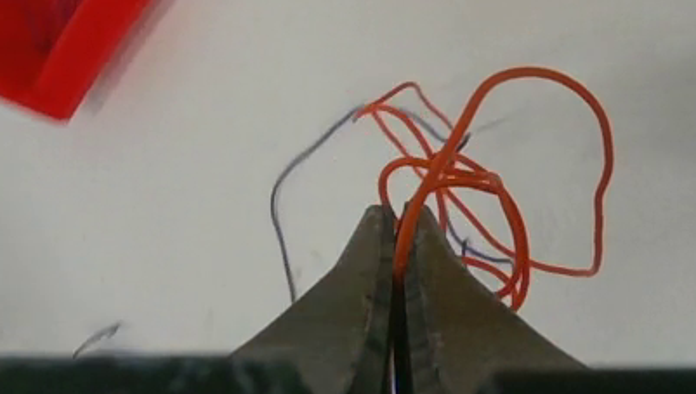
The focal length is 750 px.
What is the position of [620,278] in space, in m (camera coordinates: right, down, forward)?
(0.118, 0.035, 0.320)

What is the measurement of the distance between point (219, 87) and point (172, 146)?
0.178 ft

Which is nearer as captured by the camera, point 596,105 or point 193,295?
point 596,105

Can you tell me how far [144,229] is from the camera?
19.26 inches

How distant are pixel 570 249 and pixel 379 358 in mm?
272

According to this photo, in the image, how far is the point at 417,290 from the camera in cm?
9.8

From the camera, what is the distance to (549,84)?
12.68 inches

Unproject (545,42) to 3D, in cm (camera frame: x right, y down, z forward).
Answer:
(8.7, -6.8, 31.9)

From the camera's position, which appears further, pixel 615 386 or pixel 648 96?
pixel 648 96

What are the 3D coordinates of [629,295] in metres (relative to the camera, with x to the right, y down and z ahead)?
(0.121, 0.042, 0.319)

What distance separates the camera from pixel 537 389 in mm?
33

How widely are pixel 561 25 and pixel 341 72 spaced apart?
11.9cm

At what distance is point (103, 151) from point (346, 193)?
0.633 feet

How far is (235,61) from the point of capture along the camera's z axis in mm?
423

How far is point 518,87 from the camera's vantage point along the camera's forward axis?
331 millimetres

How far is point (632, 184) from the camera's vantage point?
30.9 cm

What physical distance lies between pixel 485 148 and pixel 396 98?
0.053 m

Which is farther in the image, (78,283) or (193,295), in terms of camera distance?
(78,283)

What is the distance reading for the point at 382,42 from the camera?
0.367 metres

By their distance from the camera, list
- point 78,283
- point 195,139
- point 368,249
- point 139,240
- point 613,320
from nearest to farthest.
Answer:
point 368,249 < point 613,320 < point 195,139 < point 139,240 < point 78,283

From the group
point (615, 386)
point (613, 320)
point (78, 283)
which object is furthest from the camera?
point (78, 283)

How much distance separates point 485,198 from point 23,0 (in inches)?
13.45

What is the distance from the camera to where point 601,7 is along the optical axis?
303 mm
